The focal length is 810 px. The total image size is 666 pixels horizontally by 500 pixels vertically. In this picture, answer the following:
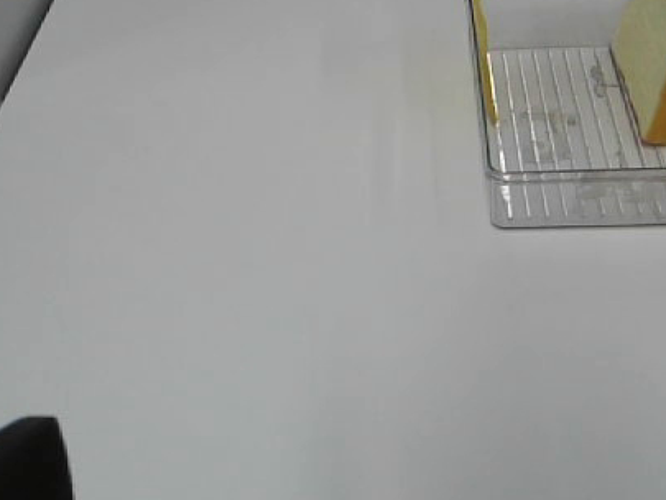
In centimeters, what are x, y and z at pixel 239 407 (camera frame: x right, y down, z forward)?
(-4.6, 7.8, 40.6)

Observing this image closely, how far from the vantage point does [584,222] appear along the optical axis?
46.5cm

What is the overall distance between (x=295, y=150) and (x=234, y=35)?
0.450 ft

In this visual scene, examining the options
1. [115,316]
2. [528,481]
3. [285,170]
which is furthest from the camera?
[285,170]

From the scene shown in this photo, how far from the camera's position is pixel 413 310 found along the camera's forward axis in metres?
0.437

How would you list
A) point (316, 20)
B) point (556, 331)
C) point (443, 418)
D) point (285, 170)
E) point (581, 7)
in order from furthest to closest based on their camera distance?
point (316, 20) → point (581, 7) → point (285, 170) → point (556, 331) → point (443, 418)

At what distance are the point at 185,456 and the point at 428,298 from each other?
0.491 feet

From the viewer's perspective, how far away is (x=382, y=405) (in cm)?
40.0

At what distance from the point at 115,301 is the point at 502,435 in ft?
0.723

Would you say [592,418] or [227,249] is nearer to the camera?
[592,418]

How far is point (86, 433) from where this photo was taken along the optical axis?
15.92 inches

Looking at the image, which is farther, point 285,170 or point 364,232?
point 285,170

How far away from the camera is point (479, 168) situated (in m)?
0.505

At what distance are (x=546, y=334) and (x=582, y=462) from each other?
7.3 centimetres

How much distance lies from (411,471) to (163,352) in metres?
0.145

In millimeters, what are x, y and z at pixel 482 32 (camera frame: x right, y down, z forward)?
(98, -143, 527)

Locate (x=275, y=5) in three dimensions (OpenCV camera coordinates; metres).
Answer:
(-0.044, -0.188, 0.633)

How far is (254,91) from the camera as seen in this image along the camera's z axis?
56.8 centimetres

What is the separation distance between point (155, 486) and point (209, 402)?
0.047 metres

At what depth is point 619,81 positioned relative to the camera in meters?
0.550

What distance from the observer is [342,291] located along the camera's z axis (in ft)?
1.472

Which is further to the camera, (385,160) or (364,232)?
(385,160)

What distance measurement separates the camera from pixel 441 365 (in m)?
0.412
